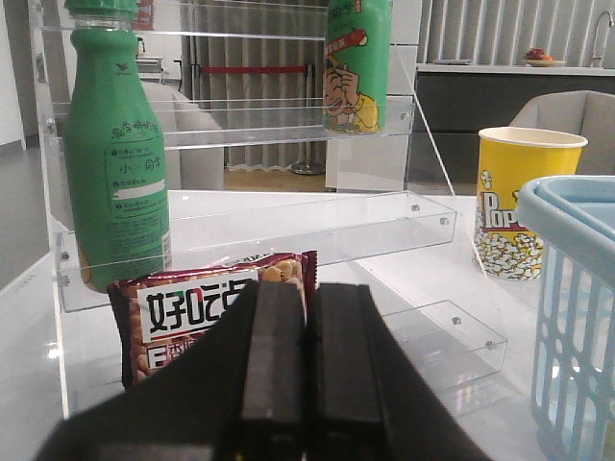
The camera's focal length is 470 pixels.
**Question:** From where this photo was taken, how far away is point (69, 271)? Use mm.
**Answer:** 331 mm

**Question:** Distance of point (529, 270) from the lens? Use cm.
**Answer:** 59.7 cm

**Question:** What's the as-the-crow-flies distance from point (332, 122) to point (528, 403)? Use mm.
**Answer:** 306 mm

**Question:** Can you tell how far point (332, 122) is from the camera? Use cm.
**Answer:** 47.9 cm

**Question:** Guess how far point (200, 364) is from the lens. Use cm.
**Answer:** 7.8 cm

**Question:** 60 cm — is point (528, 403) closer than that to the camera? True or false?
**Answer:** true

